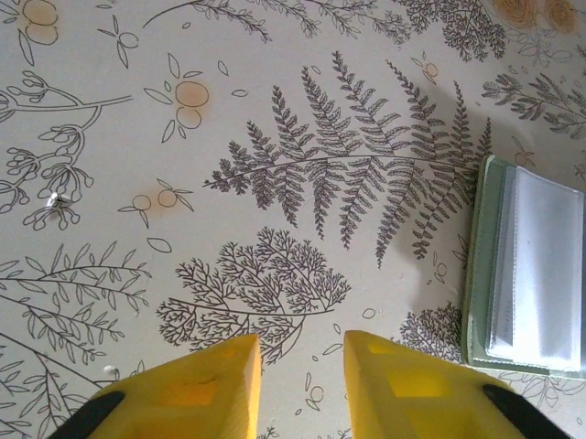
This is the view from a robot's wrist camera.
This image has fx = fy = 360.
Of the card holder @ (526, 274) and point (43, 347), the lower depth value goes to point (43, 347).
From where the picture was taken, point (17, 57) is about 0.123m away.
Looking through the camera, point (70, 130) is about 0.125m away.
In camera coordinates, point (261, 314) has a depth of 0.140m.
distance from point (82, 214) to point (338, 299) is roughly 0.103m
